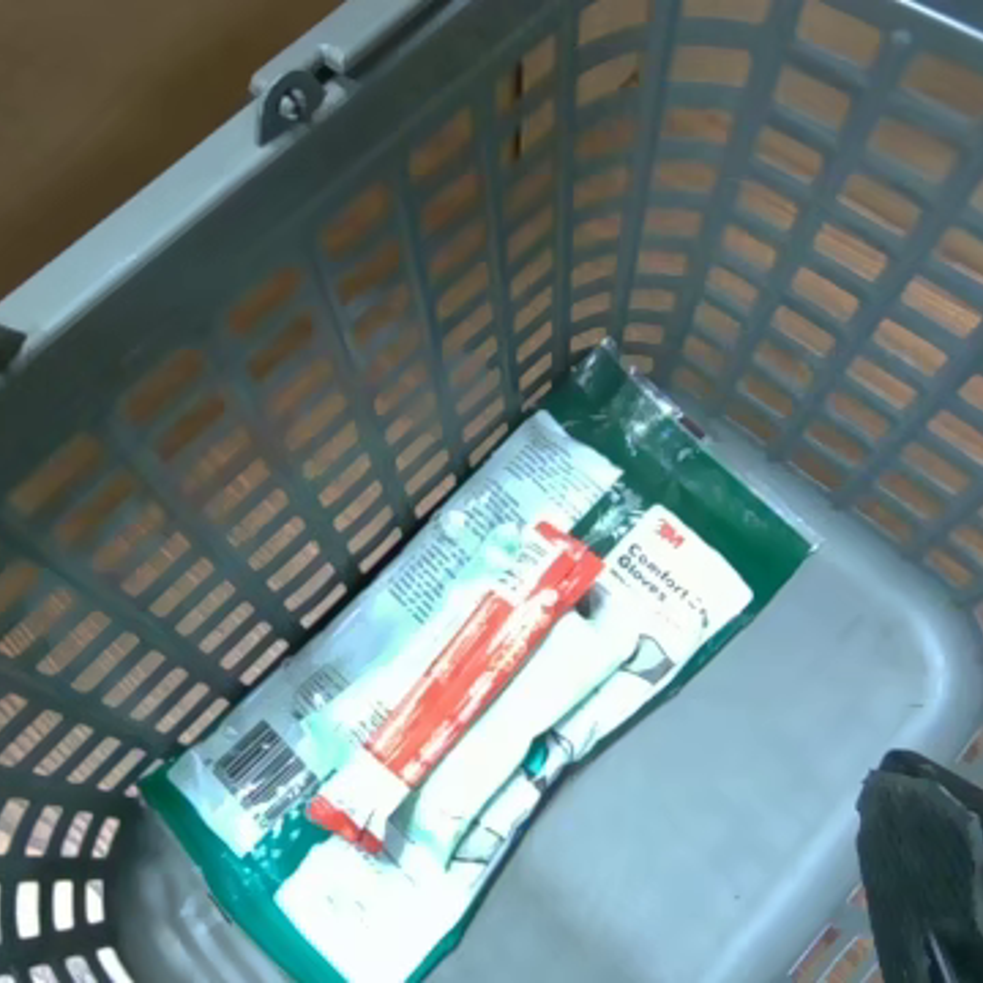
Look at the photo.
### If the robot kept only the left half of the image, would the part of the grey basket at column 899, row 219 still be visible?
no

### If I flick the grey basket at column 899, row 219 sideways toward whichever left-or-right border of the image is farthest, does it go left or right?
left

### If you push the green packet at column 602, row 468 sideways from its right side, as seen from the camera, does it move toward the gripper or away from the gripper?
toward the gripper

